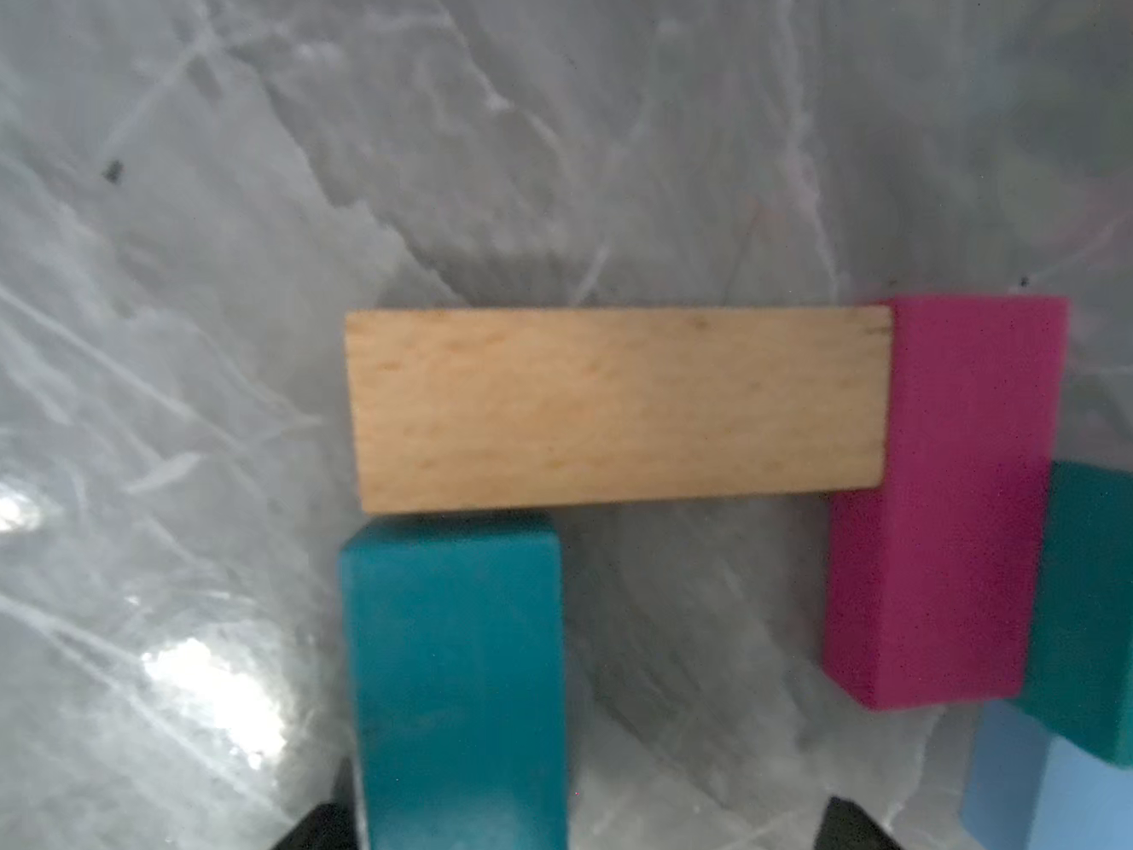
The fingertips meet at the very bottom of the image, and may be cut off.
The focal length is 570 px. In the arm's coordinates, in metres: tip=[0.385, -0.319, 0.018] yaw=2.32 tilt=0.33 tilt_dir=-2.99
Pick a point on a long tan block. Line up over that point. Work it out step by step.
Long tan block: pixel (619, 406)
Where the gripper would land: (596, 807)
Error right in the picture ≈ 0.000 m
Error up in the picture ≈ 0.065 m
Picture right, in the arm's axes = (cos(yaw), sin(yaw)) = (cos(2.32), sin(2.32)) = (-0.681, 0.732)
Picture up, in the arm's axes = (-sin(yaw), cos(yaw)) = (-0.732, -0.681)
Move = error right * picture right + error up * picture up = 0.000 * (-0.681, 0.732) + 0.065 * (-0.732, -0.681) = (-0.048, -0.044) m
Target = tip + move = (0.385, -0.319) + (-0.048, -0.044) = (0.337, -0.363) m
Distance to move = sqrt((-0.048)^2 + (-0.044)^2) = 0.065 m
Already lined up (within 0.02 m)? 0.065 >= 0.02, so no
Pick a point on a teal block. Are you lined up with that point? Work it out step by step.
Teal block: pixel (457, 726)
Where the gripper would land: (596, 807)
Error right in the picture ≈ -0.022 m
Error up in the picture ≈ 0.026 m
Picture right, in the arm's axes = (cos(yaw), sin(yaw)) = (cos(2.32), sin(2.32)) = (-0.681, 0.732)
Picture up, in the arm's axes = (-sin(yaw), cos(yaw)) = (-0.732, -0.681)
Move = error right * picture right + error up * picture up = -0.022 * (-0.681, 0.732) + 0.026 * (-0.732, -0.681) = (-0.004, -0.034) m
Target = tip + move = (0.385, -0.319) + (-0.004, -0.034) = (0.381, -0.353) m
Distance to move = sqrt((-0.004)^2 + (-0.034)^2) = 0.034 m
Lined up (within 0.02 m)? 0.034 >= 0.02, so no
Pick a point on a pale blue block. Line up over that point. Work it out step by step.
Pale blue block: pixel (1131, 807)
Where the gripper would land: (596, 807)
Error right in the picture ≈ 0.088 m
Error up in the picture ≈ 0.002 m
Picture right, in the arm's axes = (cos(yaw), sin(yaw)) = (cos(2.32), sin(2.32)) = (-0.681, 0.732)
Picture up, in the arm's axes = (-sin(yaw), cos(yaw)) = (-0.732, -0.681)
Move = error right * picture right + error up * picture up = 0.088 * (-0.681, 0.732) + 0.002 * (-0.732, -0.681) = (-0.061, 0.063) m
Target = tip + move = (0.385, -0.319) + (-0.061, 0.063) = (0.324, -0.256) m
Distance to move = sqrt((-0.061)^2 + 0.063^2) = 0.088 m
Already lined up (within 0.02 m)? 0.088 >= 0.02, so no
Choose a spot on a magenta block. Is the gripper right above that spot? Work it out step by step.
Magenta block: pixel (948, 436)
Where the gripper would land: (596, 807)
Error right in the picture ≈ 0.047 m
Error up in the picture ≈ 0.061 m
Picture right, in the arm's axes = (cos(yaw), sin(yaw)) = (cos(2.32), sin(2.32)) = (-0.681, 0.732)
Picture up, in the arm's axes = (-sin(yaw), cos(yaw)) = (-0.732, -0.681)
Move = error right * picture right + error up * picture up = 0.047 * (-0.681, 0.732) + 0.061 * (-0.732, -0.681) = (-0.077, -0.007) m
Target = tip + move = (0.385, -0.319) + (-0.077, -0.007) = (0.308, -0.326) m
Distance to move = sqrt((-0.077)^2 + (-0.007)^2) = 0.077 m
Lined up (within 0.02 m)? 0.077 >= 0.02, so no
